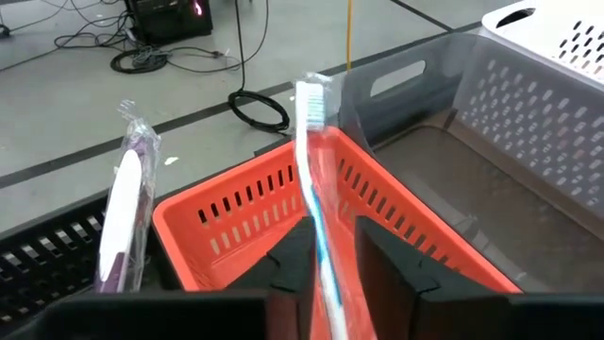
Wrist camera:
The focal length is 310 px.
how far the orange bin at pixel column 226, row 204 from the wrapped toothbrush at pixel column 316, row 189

5.0 cm

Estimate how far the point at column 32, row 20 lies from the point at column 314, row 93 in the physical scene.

294.7 cm

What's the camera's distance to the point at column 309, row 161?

16.9 cm

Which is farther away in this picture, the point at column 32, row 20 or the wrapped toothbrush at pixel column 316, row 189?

The point at column 32, row 20

